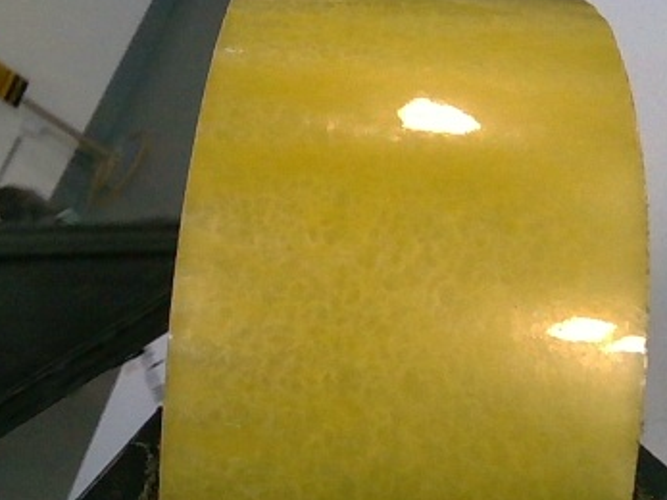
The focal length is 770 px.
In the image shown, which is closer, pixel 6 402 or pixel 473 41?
pixel 473 41

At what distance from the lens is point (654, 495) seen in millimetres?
78

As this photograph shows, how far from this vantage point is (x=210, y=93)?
0.263 feet

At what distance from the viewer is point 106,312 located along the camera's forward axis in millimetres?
104

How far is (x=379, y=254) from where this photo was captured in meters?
0.07

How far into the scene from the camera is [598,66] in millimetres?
85

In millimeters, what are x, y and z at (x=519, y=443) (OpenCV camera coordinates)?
(17, 18, 72)

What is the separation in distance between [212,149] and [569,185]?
0.118 feet

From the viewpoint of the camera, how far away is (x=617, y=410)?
0.07m

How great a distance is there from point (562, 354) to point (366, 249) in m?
0.02

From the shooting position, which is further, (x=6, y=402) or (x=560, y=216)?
(x=6, y=402)

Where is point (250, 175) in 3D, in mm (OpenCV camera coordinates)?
(-8, -7, 76)

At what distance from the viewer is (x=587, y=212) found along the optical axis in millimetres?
76

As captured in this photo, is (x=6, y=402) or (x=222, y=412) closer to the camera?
(x=222, y=412)

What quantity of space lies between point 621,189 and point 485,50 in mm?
22

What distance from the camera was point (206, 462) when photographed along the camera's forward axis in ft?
0.24

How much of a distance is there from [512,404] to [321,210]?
2.6 cm

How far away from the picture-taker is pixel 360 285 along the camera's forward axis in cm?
7.3

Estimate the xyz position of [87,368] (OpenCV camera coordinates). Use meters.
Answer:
(-0.035, 0.017, 0.107)

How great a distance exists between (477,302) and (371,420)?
0.049 ft

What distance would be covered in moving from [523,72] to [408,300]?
1.16 inches
